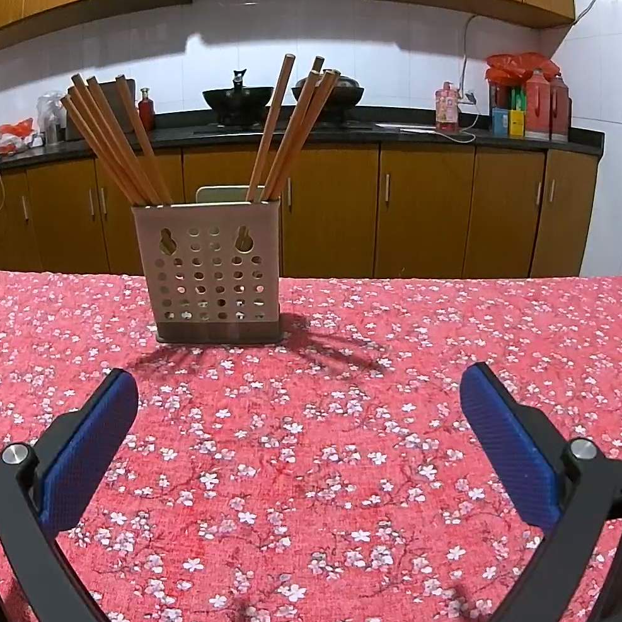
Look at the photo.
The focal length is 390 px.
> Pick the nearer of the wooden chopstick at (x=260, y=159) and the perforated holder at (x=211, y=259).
The wooden chopstick
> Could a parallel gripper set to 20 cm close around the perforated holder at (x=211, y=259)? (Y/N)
Y
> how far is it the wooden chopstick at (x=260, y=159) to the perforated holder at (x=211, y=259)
102 mm
